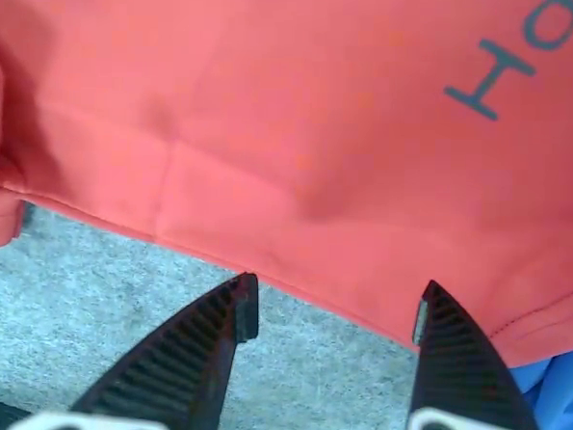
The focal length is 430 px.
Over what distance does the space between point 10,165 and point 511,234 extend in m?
0.175

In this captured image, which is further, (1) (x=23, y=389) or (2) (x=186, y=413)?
(1) (x=23, y=389)

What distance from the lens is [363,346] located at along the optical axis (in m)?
0.199

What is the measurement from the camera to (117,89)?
0.134 m

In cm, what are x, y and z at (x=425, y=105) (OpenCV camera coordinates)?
(4.0, -3.2, 12.7)

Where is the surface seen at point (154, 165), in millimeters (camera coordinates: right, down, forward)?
(-45, -17, 150)

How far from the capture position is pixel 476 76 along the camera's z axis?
12.1cm

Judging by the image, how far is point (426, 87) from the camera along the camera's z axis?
12.3 centimetres

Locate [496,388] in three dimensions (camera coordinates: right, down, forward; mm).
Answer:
(40, 33, 83)

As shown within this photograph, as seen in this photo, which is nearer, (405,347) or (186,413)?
(186,413)

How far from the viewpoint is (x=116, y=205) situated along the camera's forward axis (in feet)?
0.533

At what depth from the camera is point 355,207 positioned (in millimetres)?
151

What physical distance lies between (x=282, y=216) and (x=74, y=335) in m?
0.133

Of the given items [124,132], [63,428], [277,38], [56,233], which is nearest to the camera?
[63,428]

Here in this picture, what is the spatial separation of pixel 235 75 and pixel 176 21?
0.021m

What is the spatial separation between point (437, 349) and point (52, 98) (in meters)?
0.134

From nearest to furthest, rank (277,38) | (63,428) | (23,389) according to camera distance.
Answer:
(63,428) < (277,38) < (23,389)

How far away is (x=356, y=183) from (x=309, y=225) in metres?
0.025

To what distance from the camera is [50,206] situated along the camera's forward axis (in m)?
0.161

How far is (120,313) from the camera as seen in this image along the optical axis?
0.662 ft

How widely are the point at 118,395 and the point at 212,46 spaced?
9.2cm

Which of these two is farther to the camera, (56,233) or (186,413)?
(56,233)

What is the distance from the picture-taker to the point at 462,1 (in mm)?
110
